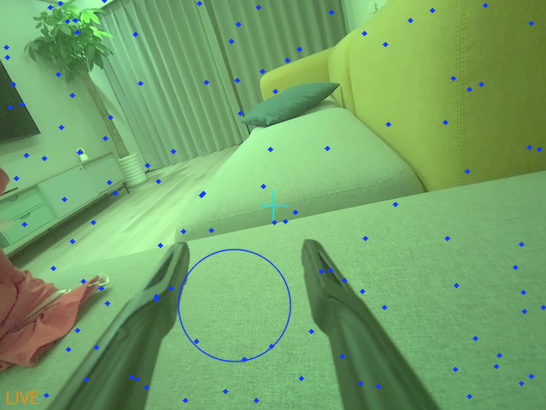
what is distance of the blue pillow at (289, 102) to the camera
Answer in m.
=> approximately 1.66 m
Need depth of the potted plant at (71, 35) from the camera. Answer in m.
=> approximately 2.70 m
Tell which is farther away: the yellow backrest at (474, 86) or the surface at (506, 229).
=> the yellow backrest at (474, 86)
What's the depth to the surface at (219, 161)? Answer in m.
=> approximately 3.14 m
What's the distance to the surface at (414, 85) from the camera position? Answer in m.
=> approximately 0.56 m
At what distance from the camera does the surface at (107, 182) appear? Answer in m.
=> approximately 2.80 m
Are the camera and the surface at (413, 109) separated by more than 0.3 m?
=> yes
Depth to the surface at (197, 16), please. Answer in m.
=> approximately 3.33 m
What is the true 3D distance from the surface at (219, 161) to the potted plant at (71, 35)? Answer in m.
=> approximately 1.95 m
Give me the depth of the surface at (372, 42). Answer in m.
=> approximately 0.88 m
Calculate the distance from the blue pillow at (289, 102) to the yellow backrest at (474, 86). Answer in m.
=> approximately 1.30 m
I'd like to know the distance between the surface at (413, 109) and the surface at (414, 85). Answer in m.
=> approximately 0.05 m
